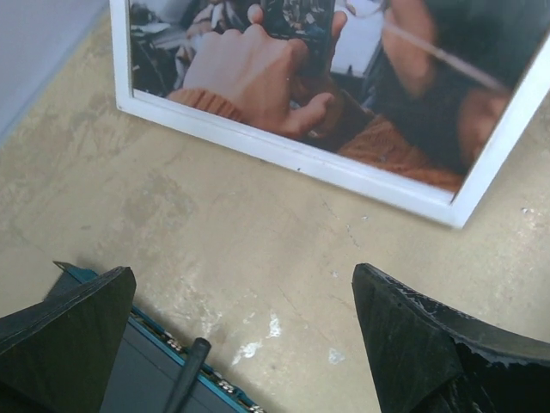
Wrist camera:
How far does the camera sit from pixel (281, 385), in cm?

38.7cm

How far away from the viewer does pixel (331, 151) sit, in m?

0.401m

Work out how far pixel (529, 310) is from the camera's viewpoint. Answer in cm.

37.5cm

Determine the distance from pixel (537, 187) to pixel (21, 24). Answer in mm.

653mm

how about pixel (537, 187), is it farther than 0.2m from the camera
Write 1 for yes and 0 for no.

1

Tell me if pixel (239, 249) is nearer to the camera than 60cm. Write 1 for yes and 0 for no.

1

